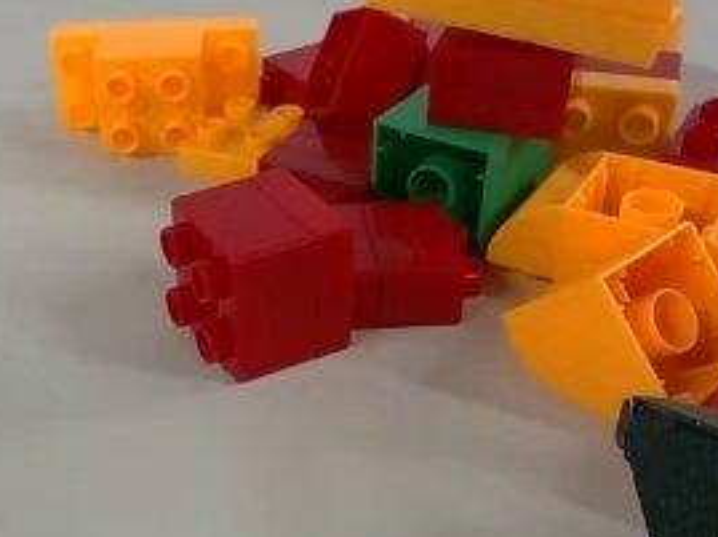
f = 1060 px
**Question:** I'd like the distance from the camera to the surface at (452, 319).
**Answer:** 237 mm.

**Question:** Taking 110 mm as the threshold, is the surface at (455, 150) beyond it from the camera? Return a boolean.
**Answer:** True

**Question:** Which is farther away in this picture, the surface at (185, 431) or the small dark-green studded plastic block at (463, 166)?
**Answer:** The small dark-green studded plastic block at (463, 166).

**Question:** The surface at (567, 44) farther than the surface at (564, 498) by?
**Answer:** 52 mm.

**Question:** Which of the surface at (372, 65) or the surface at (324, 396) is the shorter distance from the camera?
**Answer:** The surface at (324, 396).

